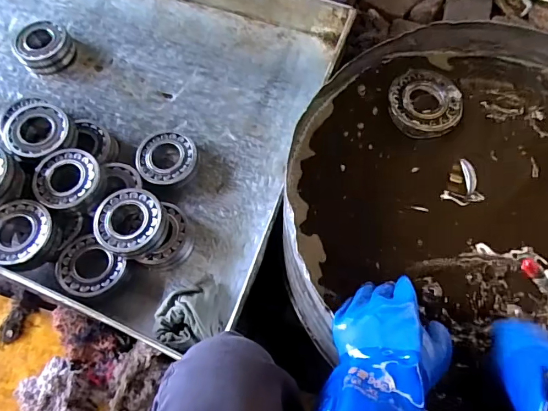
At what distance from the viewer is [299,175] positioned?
583 mm

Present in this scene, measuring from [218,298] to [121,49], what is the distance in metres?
0.56

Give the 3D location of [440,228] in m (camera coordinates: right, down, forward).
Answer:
(0.227, 0.032, 0.560)

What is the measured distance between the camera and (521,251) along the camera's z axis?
54.7 cm

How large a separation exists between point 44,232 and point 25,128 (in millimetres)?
202

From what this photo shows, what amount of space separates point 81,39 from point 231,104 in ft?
1.15

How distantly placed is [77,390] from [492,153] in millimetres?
780

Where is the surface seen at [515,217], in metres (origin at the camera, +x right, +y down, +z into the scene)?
(0.341, 0.017, 0.582)

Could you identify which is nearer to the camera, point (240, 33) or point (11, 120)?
point (11, 120)

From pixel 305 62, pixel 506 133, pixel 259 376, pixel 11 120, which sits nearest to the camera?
pixel 259 376

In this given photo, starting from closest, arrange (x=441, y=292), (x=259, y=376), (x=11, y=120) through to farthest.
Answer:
(x=259, y=376) → (x=441, y=292) → (x=11, y=120)

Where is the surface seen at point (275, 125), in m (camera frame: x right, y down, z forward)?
(0.004, -0.160, 0.823)

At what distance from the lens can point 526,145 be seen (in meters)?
0.61

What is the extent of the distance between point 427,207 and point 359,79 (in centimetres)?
22.0

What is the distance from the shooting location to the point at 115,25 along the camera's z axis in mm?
885

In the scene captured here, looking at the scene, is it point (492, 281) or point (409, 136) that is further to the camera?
point (409, 136)

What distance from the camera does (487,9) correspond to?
3.355ft

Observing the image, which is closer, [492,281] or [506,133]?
[492,281]

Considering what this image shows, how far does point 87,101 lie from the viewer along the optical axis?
2.710ft

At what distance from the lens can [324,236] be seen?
1.824ft

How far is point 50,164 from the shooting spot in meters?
0.70

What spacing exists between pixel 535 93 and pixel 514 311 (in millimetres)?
350

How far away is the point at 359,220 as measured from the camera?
0.57m
